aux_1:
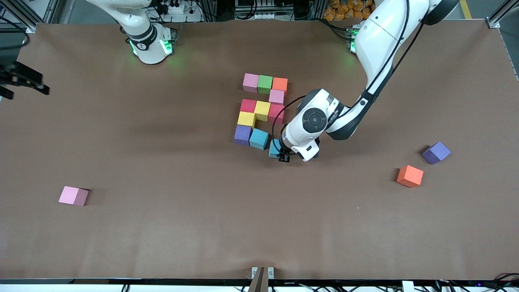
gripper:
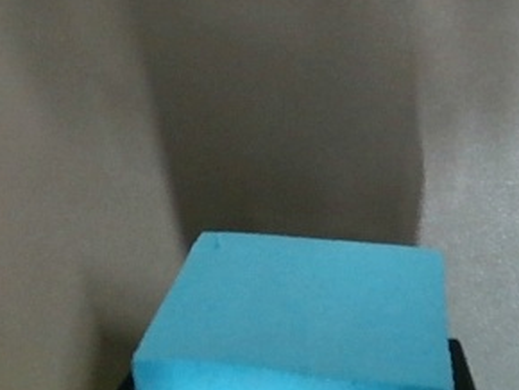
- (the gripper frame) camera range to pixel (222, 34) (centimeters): 18.3
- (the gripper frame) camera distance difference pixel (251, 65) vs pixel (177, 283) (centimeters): 3.3
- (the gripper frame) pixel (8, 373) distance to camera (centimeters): 25.4
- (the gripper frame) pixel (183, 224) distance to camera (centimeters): 21.2
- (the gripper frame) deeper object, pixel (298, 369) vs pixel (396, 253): pixel (396, 253)
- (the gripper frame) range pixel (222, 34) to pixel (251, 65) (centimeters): 1.1
